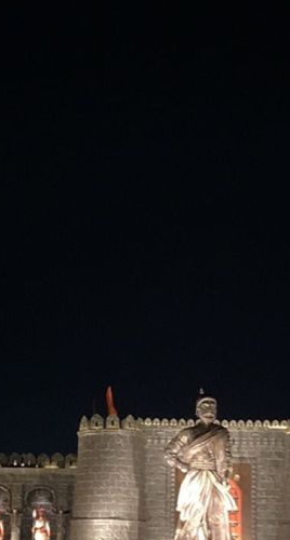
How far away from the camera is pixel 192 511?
1926 centimetres

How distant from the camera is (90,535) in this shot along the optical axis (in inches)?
1125

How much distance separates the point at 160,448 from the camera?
29.8 metres

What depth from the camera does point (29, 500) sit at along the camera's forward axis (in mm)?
30802

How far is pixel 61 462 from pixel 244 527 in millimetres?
5879

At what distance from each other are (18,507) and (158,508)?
4404 mm

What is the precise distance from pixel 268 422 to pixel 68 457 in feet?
20.3

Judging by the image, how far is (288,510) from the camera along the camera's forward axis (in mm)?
29295

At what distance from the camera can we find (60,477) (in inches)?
1220

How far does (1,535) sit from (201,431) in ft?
39.7

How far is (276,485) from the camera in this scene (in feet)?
97.9

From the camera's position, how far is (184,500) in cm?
1943

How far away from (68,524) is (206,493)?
12.1 meters

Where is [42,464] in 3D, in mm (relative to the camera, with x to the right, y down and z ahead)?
(-3124, 5973, 30990)

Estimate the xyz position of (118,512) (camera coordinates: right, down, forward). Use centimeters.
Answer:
(-75, 687, 2858)

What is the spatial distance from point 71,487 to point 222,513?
12.3m

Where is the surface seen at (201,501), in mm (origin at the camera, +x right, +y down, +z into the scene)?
(1083, 4418, 19282)

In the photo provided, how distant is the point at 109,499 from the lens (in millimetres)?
28719
